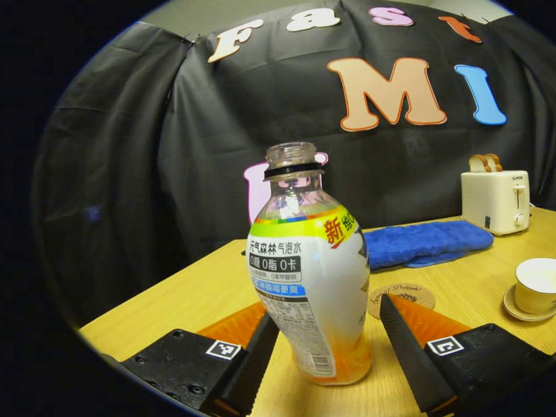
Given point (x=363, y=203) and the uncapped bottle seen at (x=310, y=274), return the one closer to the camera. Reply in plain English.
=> The uncapped bottle seen at (x=310, y=274) is closest.
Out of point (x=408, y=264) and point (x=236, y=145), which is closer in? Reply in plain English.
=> Point (x=408, y=264) is closer to the camera.
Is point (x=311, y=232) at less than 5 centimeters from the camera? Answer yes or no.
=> no
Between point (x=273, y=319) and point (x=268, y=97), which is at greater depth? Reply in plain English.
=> Point (x=268, y=97) is deeper.
